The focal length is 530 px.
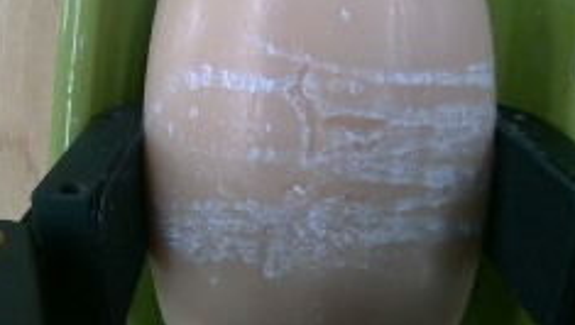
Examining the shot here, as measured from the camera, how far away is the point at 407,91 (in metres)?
0.075

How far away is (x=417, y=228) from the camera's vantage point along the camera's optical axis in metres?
0.080

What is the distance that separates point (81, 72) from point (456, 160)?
0.063m

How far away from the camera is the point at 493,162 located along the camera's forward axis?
8.6 centimetres

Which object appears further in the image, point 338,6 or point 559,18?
point 559,18

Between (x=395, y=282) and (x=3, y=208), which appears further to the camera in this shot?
(x=3, y=208)

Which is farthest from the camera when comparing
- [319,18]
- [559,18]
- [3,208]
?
[3,208]

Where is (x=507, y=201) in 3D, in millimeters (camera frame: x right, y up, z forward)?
(33, -6, 83)

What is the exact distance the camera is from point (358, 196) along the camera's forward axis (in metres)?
0.077

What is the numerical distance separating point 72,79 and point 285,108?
4.0 centimetres

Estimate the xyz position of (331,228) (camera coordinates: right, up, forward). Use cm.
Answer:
(0.6, -0.9, 7.7)

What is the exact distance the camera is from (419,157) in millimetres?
78

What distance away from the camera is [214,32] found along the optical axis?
0.242ft

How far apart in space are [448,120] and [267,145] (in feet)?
0.087

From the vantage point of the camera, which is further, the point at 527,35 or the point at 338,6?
the point at 527,35

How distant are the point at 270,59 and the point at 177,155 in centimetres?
2.0

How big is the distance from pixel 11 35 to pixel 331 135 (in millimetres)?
93

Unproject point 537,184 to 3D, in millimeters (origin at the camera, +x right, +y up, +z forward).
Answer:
(35, -3, 77)

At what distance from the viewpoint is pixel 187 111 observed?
76mm

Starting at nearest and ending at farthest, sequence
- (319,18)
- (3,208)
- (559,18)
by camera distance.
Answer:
(319,18), (559,18), (3,208)

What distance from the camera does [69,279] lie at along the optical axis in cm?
6.9

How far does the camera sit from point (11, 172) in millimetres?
128
